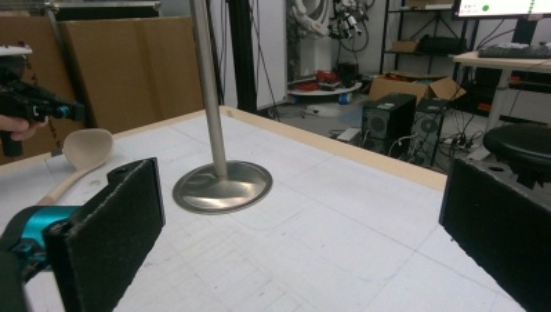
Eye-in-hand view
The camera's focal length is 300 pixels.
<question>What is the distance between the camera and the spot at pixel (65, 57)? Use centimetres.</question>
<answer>about 161.6 cm</answer>
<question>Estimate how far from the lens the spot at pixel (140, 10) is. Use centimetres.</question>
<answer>about 191.6 cm</answer>
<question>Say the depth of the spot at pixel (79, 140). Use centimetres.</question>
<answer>about 52.3 cm</answer>
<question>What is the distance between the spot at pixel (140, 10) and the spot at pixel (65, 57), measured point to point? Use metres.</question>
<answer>about 0.572 m</answer>
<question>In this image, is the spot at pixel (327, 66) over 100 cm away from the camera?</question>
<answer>yes</answer>
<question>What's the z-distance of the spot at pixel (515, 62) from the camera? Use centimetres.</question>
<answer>about 126.4 cm</answer>
